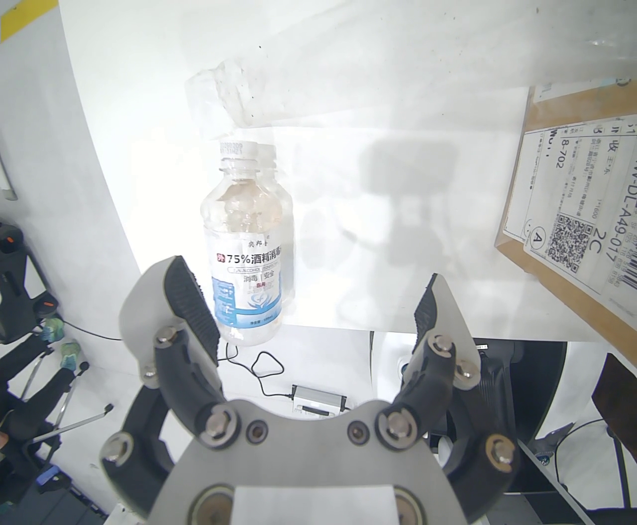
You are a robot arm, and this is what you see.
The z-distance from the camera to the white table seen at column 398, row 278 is 23.4 cm.
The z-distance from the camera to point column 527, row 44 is 14.0 cm.
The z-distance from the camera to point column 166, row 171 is 23.2 cm.
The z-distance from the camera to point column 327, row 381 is 117.3 cm.
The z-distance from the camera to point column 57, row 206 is 106.4 cm.
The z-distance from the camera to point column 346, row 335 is 103.8 cm.
